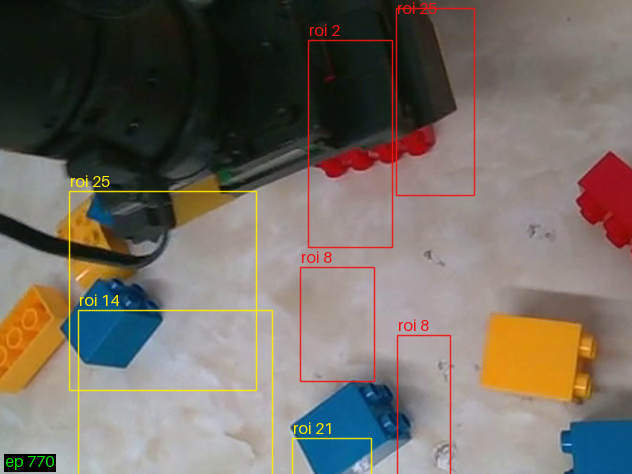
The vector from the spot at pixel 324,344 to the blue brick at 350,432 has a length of six centimetres.
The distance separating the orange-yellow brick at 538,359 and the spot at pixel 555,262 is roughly six centimetres.
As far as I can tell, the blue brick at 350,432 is twenty-nine centimetres from the camera.
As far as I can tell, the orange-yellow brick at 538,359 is twenty-six centimetres from the camera.
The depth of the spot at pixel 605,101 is thirty-one centimetres.
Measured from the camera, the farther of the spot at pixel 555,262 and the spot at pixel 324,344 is the spot at pixel 324,344.
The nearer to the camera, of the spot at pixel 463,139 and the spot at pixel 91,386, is the spot at pixel 463,139.
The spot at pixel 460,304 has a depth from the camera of thirty-one centimetres.
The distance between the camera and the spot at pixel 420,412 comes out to thirty-one centimetres.
